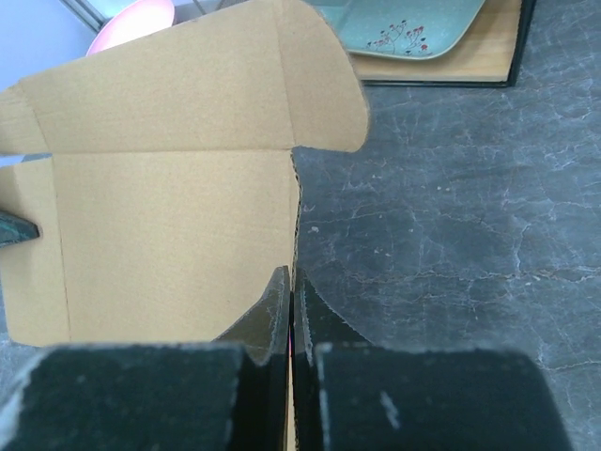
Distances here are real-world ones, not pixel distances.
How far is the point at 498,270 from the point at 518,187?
0.071m

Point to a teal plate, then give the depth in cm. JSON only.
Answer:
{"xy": [404, 28], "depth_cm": 37.0}

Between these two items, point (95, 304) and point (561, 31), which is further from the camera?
point (561, 31)

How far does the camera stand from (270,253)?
0.603ft

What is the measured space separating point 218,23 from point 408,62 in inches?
10.23

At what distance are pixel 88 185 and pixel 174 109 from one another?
0.114 meters

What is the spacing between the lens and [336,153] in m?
0.375

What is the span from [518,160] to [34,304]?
0.430m

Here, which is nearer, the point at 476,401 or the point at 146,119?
the point at 476,401

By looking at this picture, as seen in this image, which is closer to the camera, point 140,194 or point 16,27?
point 140,194

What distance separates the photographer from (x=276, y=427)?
0.202 ft

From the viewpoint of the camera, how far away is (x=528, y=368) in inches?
1.29

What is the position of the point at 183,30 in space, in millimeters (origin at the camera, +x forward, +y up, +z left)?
(167, 90, 53)

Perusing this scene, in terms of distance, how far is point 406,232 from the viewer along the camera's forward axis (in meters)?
0.314

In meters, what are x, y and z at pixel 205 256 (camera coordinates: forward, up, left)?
(0.209, -0.017, 0.053)

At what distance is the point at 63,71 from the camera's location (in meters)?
0.231

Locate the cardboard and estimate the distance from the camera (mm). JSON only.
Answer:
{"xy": [170, 216], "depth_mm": 221}

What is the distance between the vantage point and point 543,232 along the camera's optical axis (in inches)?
10.68

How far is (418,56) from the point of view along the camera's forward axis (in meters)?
0.343
